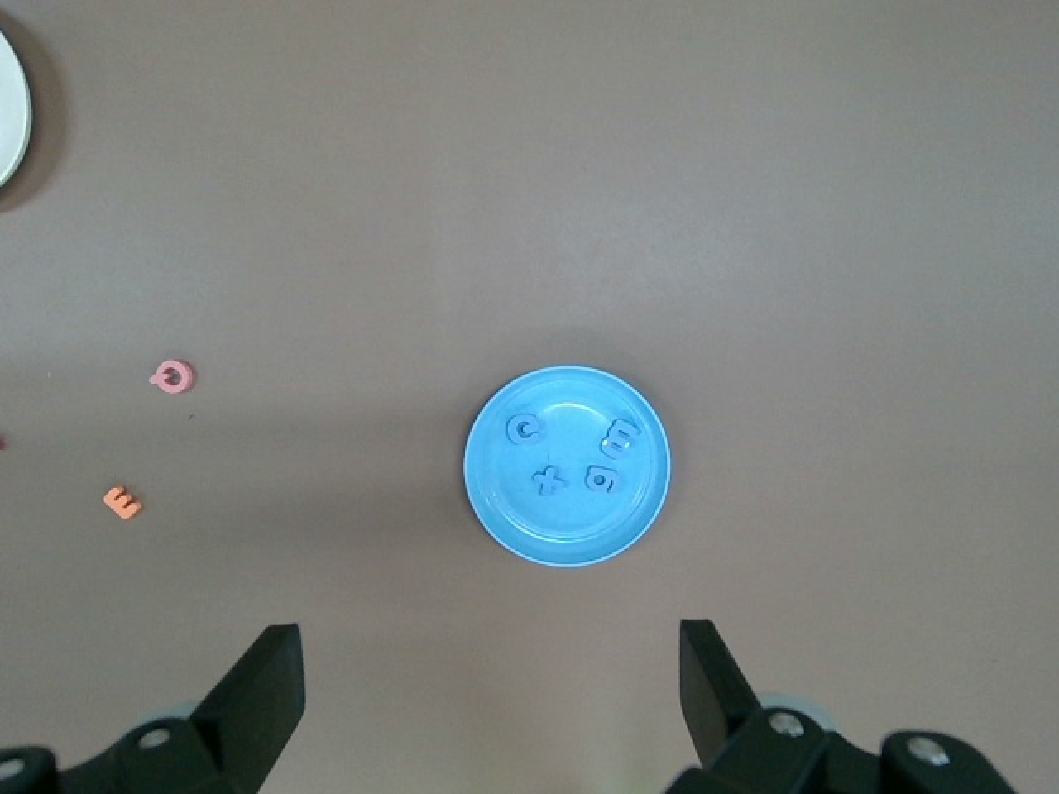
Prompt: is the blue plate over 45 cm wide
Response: No

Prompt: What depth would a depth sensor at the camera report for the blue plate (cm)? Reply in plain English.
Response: Depth: 63.3 cm.

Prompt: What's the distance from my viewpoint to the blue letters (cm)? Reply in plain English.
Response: About 63.1 cm from the camera.

